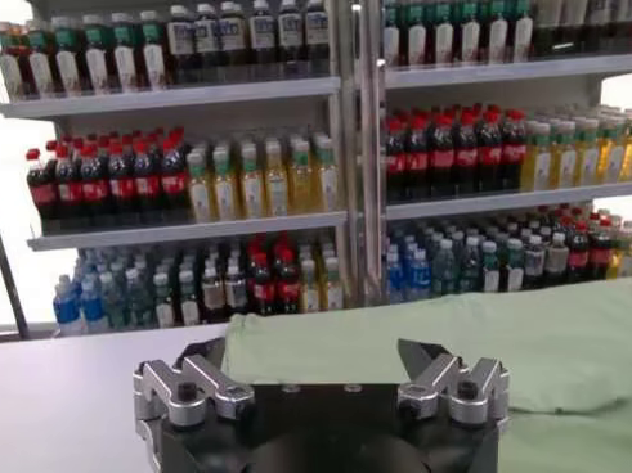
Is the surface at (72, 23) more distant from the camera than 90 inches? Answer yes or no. no
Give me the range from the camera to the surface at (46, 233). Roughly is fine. 113 centimeters
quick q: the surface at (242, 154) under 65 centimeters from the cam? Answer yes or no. no
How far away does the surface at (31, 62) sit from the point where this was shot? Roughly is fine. 102 centimeters
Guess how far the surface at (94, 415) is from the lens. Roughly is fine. 35 centimeters
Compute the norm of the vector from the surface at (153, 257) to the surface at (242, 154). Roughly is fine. 47 centimeters
